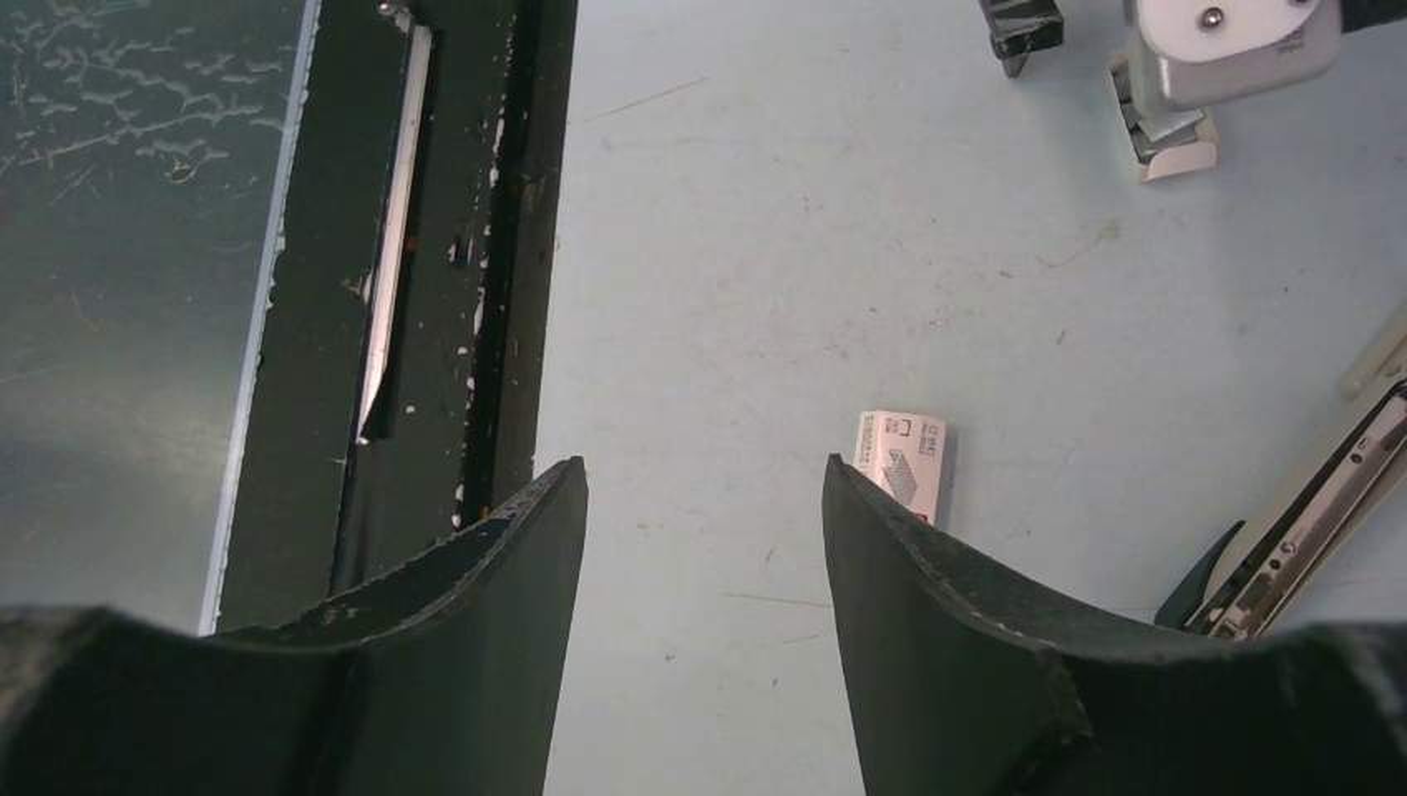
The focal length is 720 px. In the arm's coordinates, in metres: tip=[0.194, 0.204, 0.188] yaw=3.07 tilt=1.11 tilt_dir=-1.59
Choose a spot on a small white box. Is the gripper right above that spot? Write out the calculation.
Small white box: pixel (901, 440)
Spot straight below the gripper: (752, 520)
Error right in the picture ≈ 0.066 m
Error up in the picture ≈ 0.032 m
Picture right, in the arm's axes = (cos(yaw), sin(yaw)) = (cos(3.07), sin(3.07)) = (-0.997, 0.072)
Picture up, in the arm's axes = (-sin(yaw), cos(yaw)) = (-0.072, -0.997)
Move = error right · picture right + error up · picture up = 0.066 · (-0.997, 0.072) + 0.032 · (-0.072, -0.997) = (-0.068, -0.027) m
Target = tip + move = (0.194, 0.204) + (-0.068, -0.027) = (0.126, 0.177) m
Length of the move = √((-0.068)² + (-0.027)²) = 0.073 m
Lined up (within 0.02 m)? 0.073 ≥ 0.02, so no
